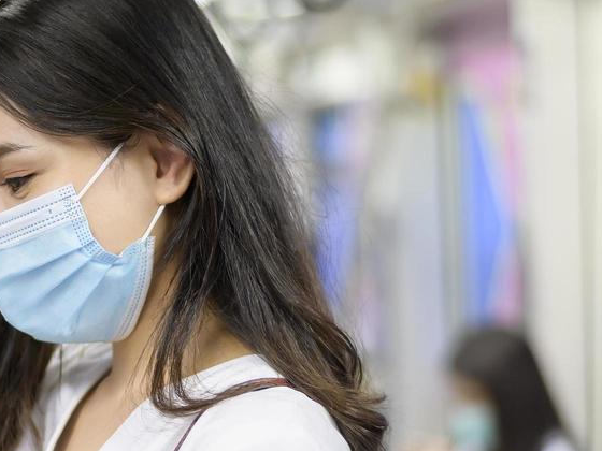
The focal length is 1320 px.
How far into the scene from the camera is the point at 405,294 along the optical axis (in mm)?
6159

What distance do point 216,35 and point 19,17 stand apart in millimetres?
208

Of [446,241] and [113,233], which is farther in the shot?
[446,241]

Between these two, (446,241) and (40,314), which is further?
(446,241)

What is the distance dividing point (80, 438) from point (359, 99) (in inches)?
201

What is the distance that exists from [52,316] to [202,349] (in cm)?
15

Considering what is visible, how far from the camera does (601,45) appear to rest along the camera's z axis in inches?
180

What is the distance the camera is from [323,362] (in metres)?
1.23

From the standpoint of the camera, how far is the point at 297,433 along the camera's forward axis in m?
1.07

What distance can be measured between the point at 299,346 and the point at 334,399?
73 mm

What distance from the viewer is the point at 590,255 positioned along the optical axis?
4553 mm

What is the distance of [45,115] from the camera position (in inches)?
46.0

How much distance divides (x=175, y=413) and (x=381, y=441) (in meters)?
0.21

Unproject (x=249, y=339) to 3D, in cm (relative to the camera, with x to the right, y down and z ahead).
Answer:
(-5, 11, 121)

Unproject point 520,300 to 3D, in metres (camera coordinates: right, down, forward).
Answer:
(0.87, 0.30, 5.35)

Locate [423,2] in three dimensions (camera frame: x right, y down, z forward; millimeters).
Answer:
(493, -908, 5534)

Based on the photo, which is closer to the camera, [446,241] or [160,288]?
[160,288]

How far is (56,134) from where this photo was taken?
3.86 feet

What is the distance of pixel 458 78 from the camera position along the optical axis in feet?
19.1

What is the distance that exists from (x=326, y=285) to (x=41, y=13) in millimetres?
477

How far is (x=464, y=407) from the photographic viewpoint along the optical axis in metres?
4.07
